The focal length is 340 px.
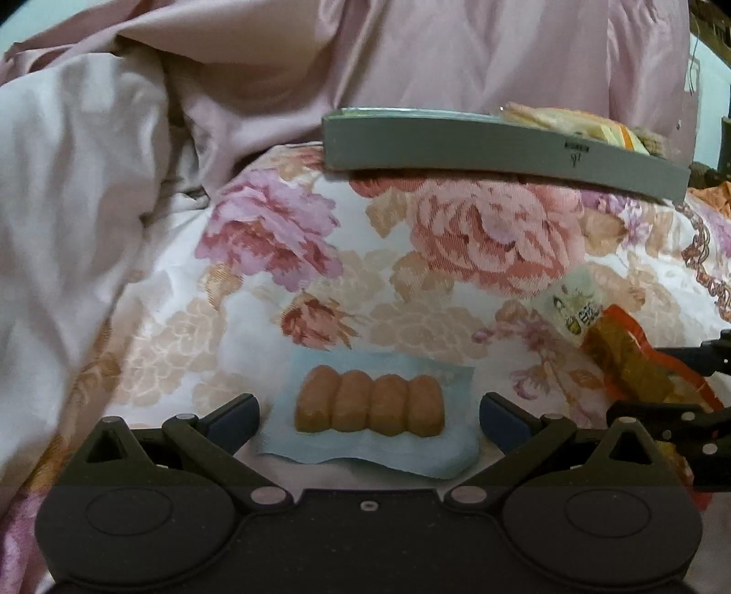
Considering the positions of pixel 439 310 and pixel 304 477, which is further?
pixel 439 310

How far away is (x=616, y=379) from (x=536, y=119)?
0.193m

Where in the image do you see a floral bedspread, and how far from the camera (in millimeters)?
(411, 293), 213 millimeters

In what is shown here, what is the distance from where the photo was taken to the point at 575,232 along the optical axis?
233 mm

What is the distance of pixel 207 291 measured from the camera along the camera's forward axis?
20.5 centimetres

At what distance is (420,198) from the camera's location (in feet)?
0.734

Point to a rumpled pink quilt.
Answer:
[78, 206]

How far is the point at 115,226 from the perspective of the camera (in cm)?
17.0

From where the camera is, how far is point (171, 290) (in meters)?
0.216

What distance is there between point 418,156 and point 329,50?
26.1cm

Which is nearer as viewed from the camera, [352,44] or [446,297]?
[446,297]

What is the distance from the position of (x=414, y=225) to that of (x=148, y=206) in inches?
8.57

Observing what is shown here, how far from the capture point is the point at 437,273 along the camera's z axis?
0.224 m

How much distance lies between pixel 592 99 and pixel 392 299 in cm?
63.9

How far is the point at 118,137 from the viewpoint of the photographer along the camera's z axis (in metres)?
0.165

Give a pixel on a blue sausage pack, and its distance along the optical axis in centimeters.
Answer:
[370,407], 13.5 centimeters

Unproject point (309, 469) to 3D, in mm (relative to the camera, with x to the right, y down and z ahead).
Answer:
(-22, 58, 117)

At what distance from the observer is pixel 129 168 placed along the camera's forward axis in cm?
18.2

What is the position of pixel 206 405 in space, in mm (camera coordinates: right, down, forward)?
(-82, 45, 154)
